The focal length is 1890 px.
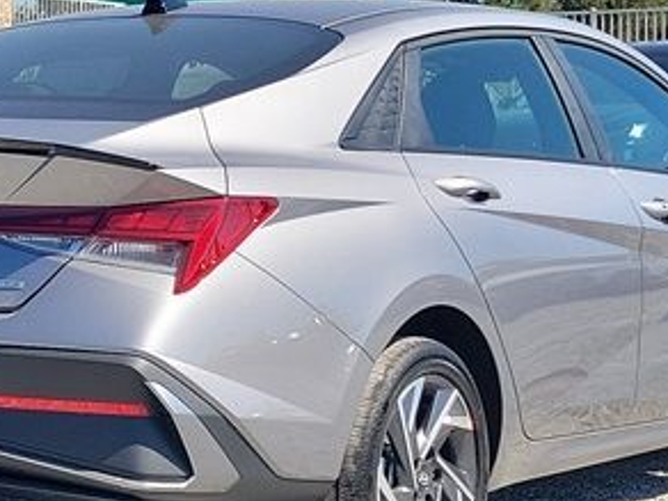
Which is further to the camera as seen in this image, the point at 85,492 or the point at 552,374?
the point at 552,374

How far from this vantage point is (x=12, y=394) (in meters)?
4.16

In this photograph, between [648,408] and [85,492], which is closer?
[85,492]

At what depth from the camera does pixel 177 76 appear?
4.87m

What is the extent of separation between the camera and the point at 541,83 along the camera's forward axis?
5.77 m

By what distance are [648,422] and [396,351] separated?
1463 millimetres

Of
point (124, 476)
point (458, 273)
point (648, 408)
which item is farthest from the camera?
point (648, 408)

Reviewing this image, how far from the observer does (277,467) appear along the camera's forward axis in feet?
14.2

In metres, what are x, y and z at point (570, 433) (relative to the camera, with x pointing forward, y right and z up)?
(5.47, 0.68, -0.53)

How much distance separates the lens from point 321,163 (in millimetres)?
4642

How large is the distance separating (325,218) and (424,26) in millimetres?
1008

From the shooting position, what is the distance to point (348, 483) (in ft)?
14.8

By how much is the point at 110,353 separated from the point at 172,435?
0.78 feet

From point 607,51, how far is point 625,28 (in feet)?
84.3

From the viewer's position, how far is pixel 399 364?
183 inches

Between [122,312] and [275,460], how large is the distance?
525mm

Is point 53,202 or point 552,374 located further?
point 552,374

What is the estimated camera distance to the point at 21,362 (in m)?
4.14

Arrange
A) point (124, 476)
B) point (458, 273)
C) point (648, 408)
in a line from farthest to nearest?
point (648, 408) → point (458, 273) → point (124, 476)

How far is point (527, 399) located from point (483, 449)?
26 cm

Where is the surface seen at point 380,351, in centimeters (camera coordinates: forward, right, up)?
(462, 11, -25)

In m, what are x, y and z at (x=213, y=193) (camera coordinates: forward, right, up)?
(4.26, -0.27, 0.13)

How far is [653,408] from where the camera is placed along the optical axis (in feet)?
19.3
